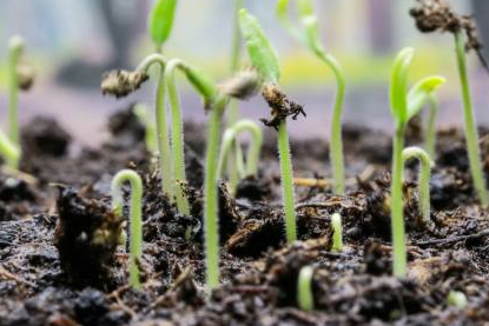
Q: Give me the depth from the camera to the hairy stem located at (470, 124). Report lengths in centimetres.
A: 29.1
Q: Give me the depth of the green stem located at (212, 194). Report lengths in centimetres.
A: 22.2
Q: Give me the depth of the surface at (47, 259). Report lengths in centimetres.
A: 24.5
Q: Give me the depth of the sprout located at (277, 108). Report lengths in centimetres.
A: 23.6
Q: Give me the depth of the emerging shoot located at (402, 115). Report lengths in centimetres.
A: 21.8
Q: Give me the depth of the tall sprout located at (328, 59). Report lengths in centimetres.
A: 26.3
